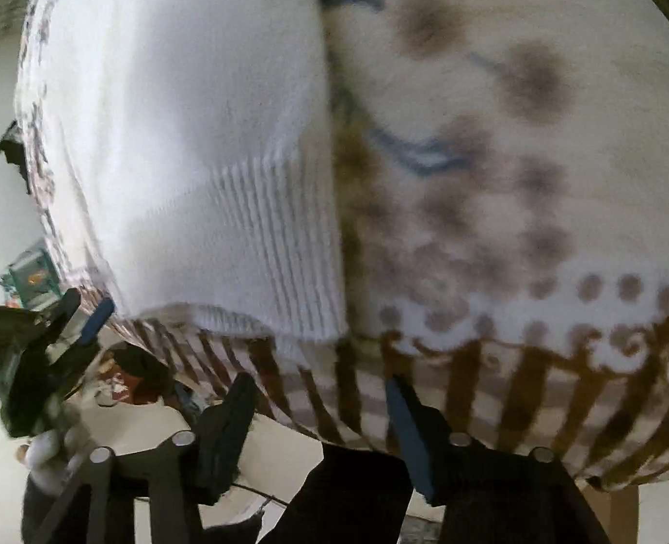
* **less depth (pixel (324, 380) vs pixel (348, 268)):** Pixel (348, 268).
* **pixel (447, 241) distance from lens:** 76 mm.
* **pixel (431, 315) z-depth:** 90 mm.
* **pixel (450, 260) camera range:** 78 mm.
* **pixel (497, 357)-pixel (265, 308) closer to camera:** Pixel (497, 357).
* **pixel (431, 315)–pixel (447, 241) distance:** 25 mm.
